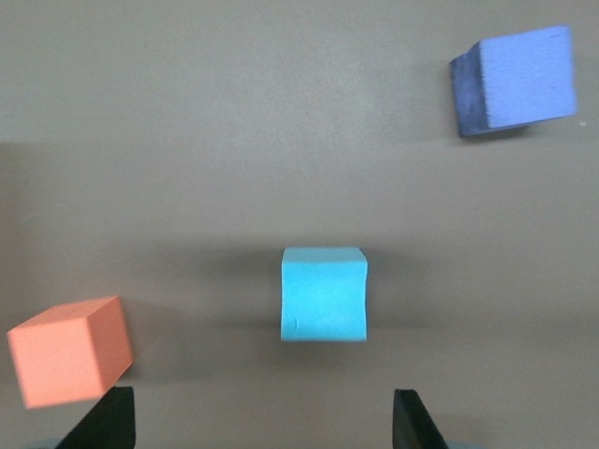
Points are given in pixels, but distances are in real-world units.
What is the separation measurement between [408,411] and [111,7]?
14.24 inches

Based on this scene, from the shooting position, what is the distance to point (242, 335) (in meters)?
0.376

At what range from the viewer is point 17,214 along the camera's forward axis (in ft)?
1.197

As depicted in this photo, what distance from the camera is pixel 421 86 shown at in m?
0.351

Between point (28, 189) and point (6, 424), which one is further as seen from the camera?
point (6, 424)

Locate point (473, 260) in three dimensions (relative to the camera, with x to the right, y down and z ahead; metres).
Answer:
(0.146, 0.030, 0.367)

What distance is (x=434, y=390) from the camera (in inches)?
15.00

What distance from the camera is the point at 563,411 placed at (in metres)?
0.382

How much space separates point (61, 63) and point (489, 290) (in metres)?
0.398

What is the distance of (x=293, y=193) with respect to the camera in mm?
362

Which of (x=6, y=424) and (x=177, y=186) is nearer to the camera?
(x=177, y=186)

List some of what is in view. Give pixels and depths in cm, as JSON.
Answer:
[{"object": "orange cube", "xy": [70, 352], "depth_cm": 31.6}, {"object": "block", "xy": [323, 292], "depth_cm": 30.9}]

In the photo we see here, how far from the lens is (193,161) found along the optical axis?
0.359 m

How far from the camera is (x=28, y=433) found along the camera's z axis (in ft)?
1.273

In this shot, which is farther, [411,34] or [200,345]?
[200,345]

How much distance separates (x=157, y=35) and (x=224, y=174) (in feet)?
0.398

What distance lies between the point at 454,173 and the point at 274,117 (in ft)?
0.502

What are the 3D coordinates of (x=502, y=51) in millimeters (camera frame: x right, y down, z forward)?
(134, -114, 291)
